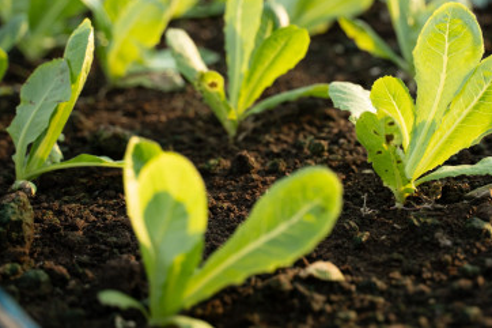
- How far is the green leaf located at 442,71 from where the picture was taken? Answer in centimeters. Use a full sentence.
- From where the picture was taken, the green leaf located at 442,71 is about 59.4cm away.
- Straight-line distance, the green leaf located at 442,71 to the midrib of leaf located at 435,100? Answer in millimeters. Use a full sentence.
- The direct distance between the green leaf located at 442,71 and the midrib of leaf located at 435,100 works out to 18mm.
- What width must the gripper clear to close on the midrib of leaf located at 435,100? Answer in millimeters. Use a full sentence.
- The midrib of leaf located at 435,100 is approximately 3mm in width.
